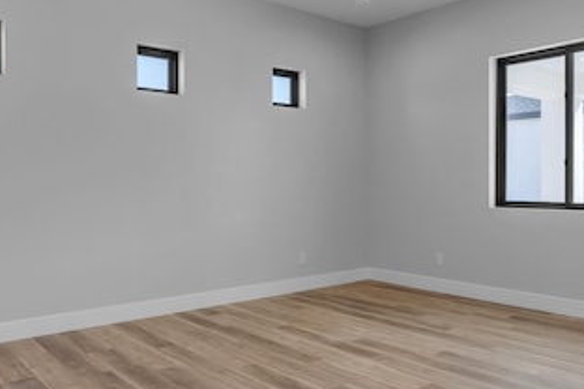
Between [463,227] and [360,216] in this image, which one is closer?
[463,227]

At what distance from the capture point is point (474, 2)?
17.4 ft

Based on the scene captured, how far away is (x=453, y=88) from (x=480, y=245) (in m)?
1.69

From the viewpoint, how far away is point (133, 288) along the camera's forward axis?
5007 millimetres

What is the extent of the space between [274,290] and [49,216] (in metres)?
2.26

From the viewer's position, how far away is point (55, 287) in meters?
4.65

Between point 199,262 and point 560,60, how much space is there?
13.5 feet

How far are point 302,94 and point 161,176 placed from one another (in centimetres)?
186

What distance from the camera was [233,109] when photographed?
18.2ft

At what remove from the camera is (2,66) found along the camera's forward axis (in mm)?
4423

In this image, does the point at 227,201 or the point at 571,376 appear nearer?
the point at 571,376

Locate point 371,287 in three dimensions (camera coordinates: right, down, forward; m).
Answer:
(0.94, 1.05, 6.07)

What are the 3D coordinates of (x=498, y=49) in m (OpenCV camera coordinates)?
(2.06, -1.44, 5.05)

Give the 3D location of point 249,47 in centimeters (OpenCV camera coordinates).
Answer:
(-40, -152, 564)

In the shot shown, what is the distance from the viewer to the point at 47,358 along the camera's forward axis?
395cm

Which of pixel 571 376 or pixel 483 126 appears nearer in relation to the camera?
pixel 571 376

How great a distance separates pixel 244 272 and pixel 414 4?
11.0 ft

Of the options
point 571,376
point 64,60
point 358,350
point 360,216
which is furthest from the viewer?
point 360,216

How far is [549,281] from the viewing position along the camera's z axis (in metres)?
4.63

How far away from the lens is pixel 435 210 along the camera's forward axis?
226 inches

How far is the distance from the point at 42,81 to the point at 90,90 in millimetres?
360

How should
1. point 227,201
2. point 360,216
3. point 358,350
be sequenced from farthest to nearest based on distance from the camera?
1. point 360,216
2. point 227,201
3. point 358,350

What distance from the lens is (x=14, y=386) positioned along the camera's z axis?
344cm
